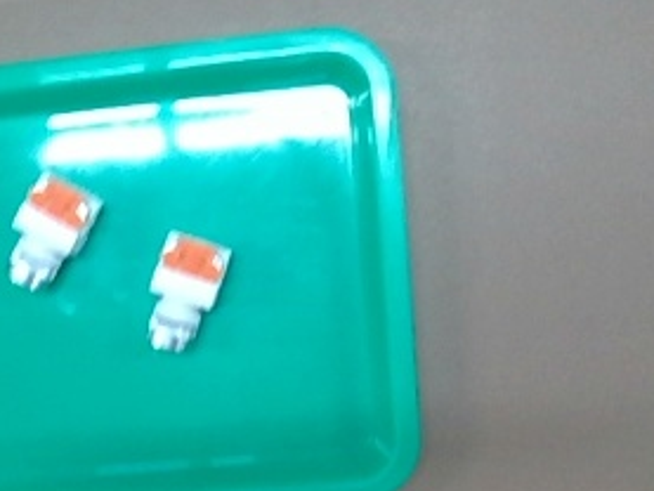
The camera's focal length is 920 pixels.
(1) At what distance from the camera does the spot at pixel (560, 308) appear? In centimeters, please. Reply in plain English.
Solution: The range from the camera to the spot at pixel (560, 308) is 55.1 cm.
(2) Could you work out the distance between the spot at pixel (345, 114) and the spot at pixel (38, 121)? In centimeters, please. Reply in plain English.
Solution: The distance of the spot at pixel (345, 114) from the spot at pixel (38, 121) is about 17.7 cm.
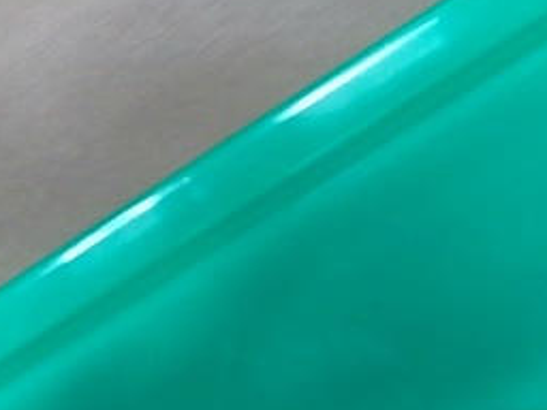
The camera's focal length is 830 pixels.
(3) At what distance from the camera does the spot at pixel (67, 293) appear? In centimeters, please. Reply in plain English.
Solution: The range from the camera to the spot at pixel (67, 293) is 19.6 cm.
(4) Could you work out the distance between the spot at pixel (366, 246) and the spot at pixel (364, 408)? In centimeters, please. Reply in plain English.
Solution: The distance of the spot at pixel (366, 246) from the spot at pixel (364, 408) is about 4.6 cm.
